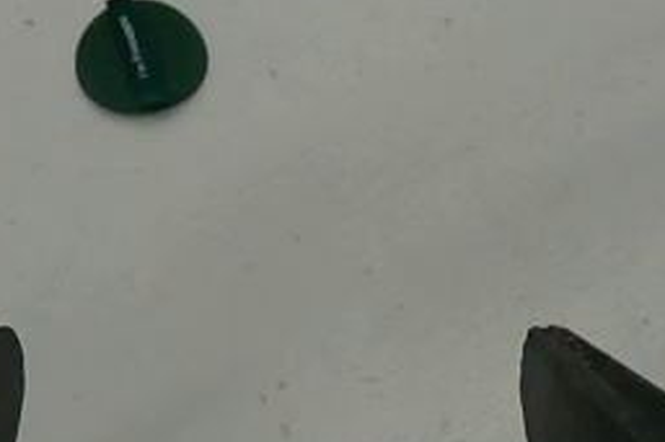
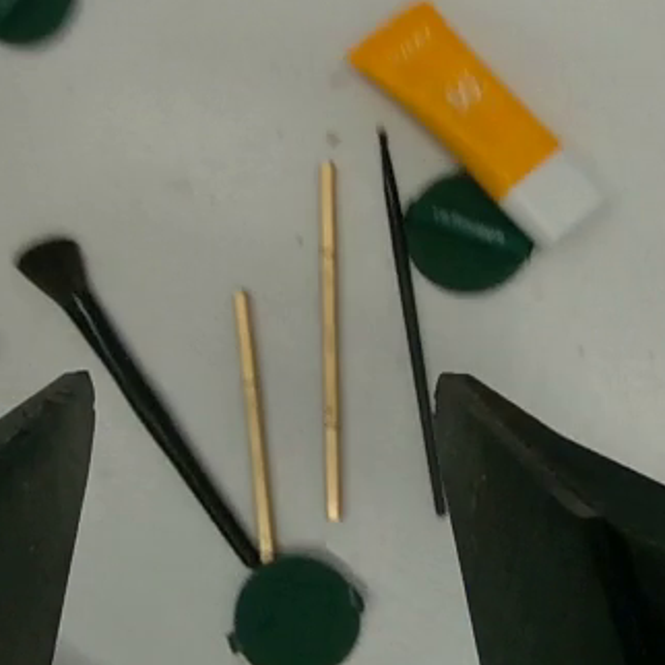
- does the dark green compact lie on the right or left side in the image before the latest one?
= left
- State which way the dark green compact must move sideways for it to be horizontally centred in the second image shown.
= left
